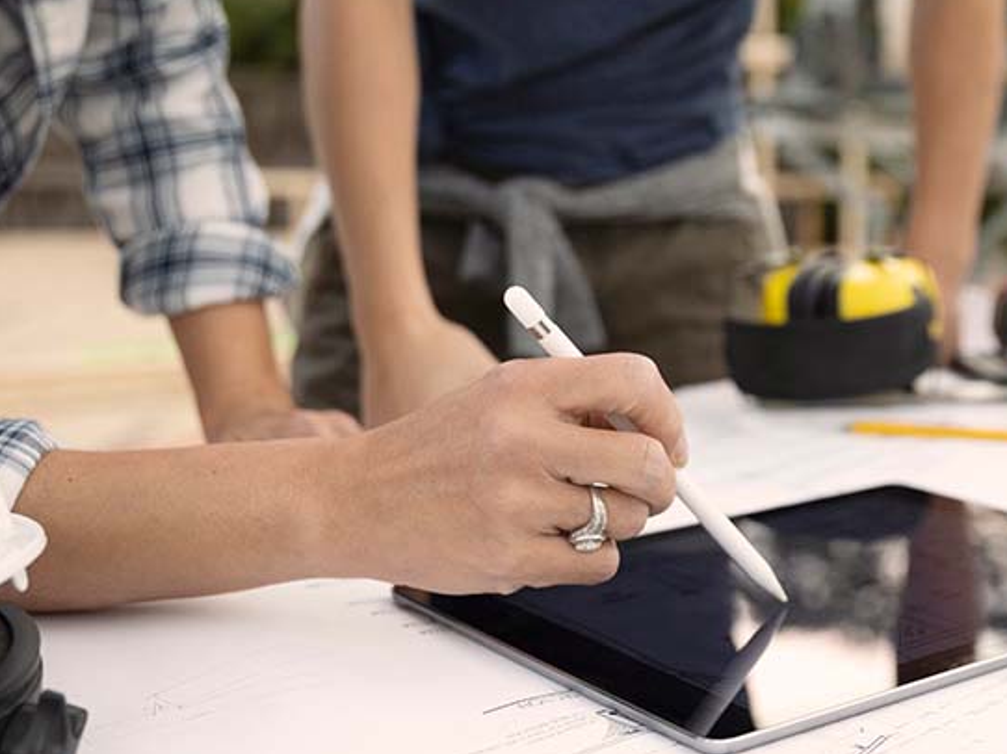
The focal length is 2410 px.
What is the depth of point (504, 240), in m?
1.397
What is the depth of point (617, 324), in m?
1.464
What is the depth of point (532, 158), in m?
1.402
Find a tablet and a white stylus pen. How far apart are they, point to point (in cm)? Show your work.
Tablet: pixel (833, 623), depth ≈ 93.6 cm
White stylus pen: pixel (680, 480), depth ≈ 92.3 cm
Offset across the image ≈ 8.2 cm
Depth offset = 93.6 − 92.3 = 1.3 cm
Straight-line distance = √(offset across the image² + depth offset²) = √(8.2² + 1.3²) = 8.3 cm
